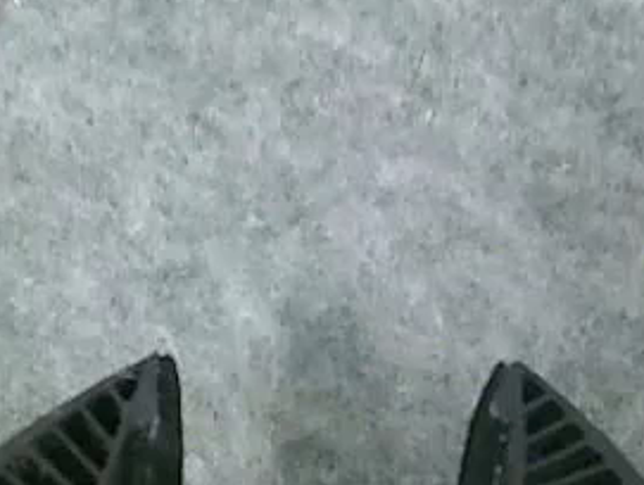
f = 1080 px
Q: How far back from the lens is pixel (450,429)?
(1) 17.6 cm (2) 8.6 cm
A: 1
Q: Under 40 cm from the camera, pixel (262,105)?
(1) No (2) Yes
A: 2
Q: need distance pixel (319,362) to pixel (262,105)
(1) 9.5 cm (2) 2.1 cm (3) 4.5 cm
A: 3
Q: What distance separates pixel (562,248) from the camera?
(1) 18.8 cm (2) 36.2 cm
A: 1
Q: Which is farther out, pixel (329,414) or pixel (108,438)?
(1) pixel (108,438) (2) pixel (329,414)
A: 2
